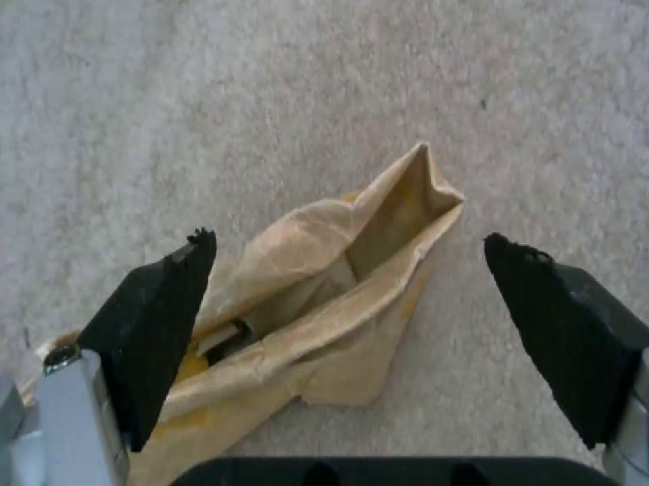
1. The tan paper bag near (324, 304) and the point at (587, 252): which of them is farther from the lens?
The point at (587, 252), it's more distant.
2. What depth does the camera see the point at (131, 202) at?
18.8 centimetres from the camera.
3. How far off is the tan paper bag near (324, 304) from the point at (138, 190)?
Roughly 12.9 centimetres in a straight line.
4. What's the distance to the point at (583, 79) from the camera position?
Depth: 17.3 centimetres.
5. In this picture, how far from the camera is the point at (30, 92)?
The camera is 20.7 centimetres from the point at (30, 92).
6. Please report the distance between the lens and the point at (6, 252).
Roughly 19.1 centimetres from the viewpoint.
7. Could you work out the distance between the point at (30, 92) and the point at (6, 252)?
My estimate is 7.7 centimetres.
8. The point at (138, 190): more than 9 centimetres from the lens or not?
Yes
